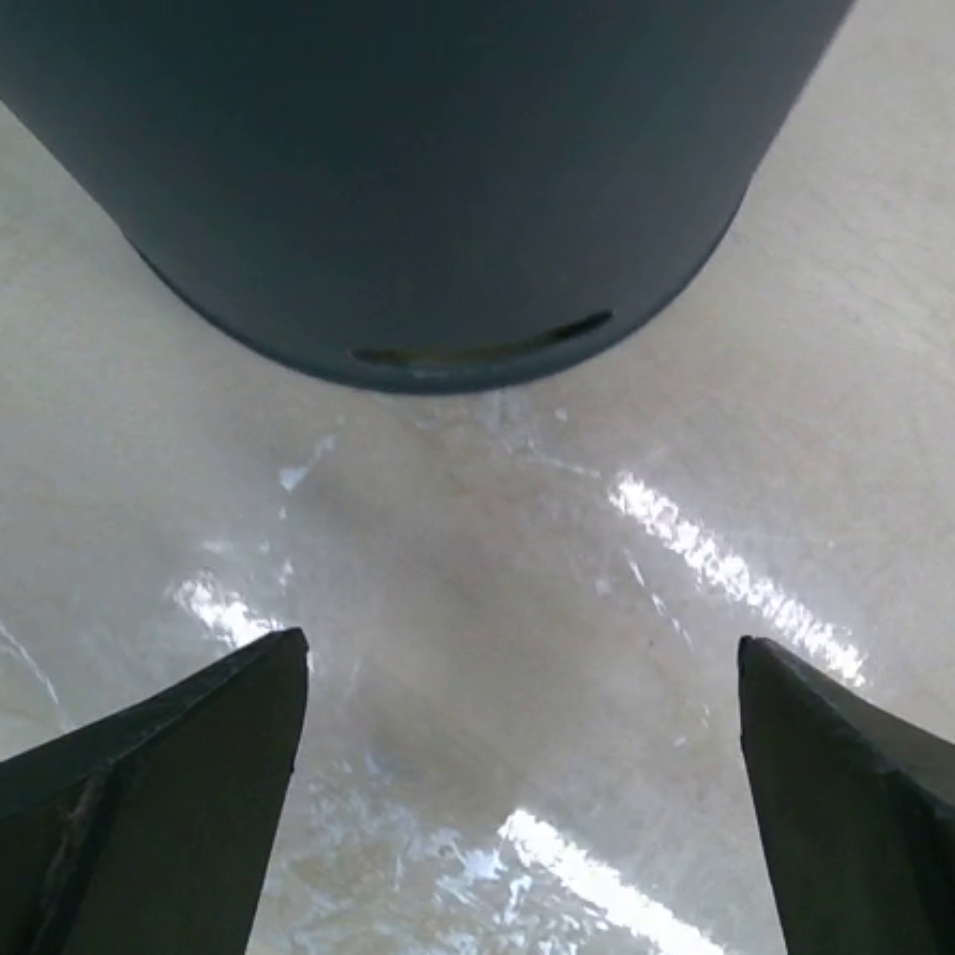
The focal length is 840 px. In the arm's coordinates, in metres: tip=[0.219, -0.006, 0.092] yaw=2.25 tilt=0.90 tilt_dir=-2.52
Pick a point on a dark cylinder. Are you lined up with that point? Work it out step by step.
Dark cylinder: pixel (410, 194)
Going straight down, the gripper lands at: (509, 627)
Error right in the picture ≈ -0.018 m
Error up in the picture ≈ 0.073 m
Picture right, in the arm's axes = (cos(yaw), sin(yaw)) = (cos(2.25), sin(2.25)) = (-0.628, 0.778)
Picture up, in the arm's axes = (-sin(yaw), cos(yaw)) = (-0.778, -0.628)
Move = error right · picture right + error up · picture up = -0.018 · (-0.628, 0.778) + 0.073 · (-0.778, -0.628) = (-0.045, -0.060) m
Target = tip + move = (0.219, -0.006) + (-0.045, -0.060) = (0.174, -0.066) m
Length of the move = √((-0.045)² + (-0.060)²) = 0.075 m
Lined up (within 0.02 m)? 0.075 ≥ 0.02, so no
